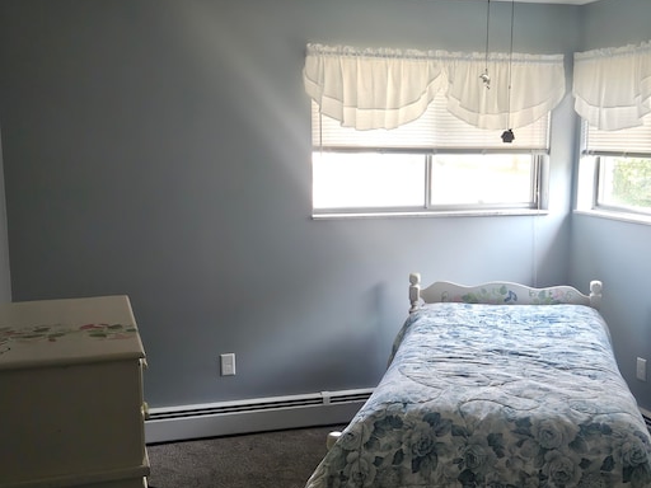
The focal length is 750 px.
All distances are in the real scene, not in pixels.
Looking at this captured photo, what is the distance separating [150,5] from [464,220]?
1.95 meters

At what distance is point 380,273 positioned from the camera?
4004mm

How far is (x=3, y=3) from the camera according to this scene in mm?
3338

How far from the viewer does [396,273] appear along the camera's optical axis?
4029 millimetres

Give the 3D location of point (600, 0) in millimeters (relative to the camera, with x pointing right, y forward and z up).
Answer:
(1452, 3910, 1284)

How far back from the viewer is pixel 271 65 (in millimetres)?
3700

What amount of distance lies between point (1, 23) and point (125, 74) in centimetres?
56

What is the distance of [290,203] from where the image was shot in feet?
12.6

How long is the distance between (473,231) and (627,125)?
96 cm

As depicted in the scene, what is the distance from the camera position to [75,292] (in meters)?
3.61

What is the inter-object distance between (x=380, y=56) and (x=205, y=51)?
0.88 meters

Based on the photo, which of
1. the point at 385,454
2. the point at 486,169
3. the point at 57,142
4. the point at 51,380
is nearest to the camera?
the point at 51,380

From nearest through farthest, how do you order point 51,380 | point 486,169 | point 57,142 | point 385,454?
point 51,380 < point 385,454 < point 57,142 < point 486,169

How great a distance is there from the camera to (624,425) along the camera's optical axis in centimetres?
239

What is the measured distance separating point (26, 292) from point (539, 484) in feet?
8.08

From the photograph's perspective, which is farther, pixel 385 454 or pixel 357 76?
pixel 357 76

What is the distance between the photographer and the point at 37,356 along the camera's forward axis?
5.46 feet

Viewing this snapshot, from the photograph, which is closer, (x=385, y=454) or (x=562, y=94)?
(x=385, y=454)

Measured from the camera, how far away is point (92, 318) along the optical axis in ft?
6.58

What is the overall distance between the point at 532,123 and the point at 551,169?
0.29m

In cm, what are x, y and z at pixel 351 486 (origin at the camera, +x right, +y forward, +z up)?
(9, 248, -81)

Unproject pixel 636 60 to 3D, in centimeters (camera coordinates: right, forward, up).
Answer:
(151, 360, 89)

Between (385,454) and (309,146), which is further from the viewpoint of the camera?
(309,146)
